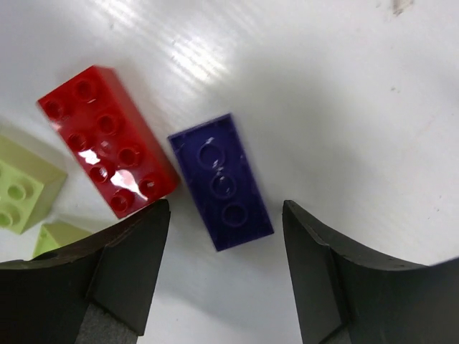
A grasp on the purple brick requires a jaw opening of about 3.0 centimeters.
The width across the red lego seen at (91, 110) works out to 3.4 centimeters.
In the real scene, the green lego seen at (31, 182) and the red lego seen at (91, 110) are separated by 4.6 centimeters, point to point.
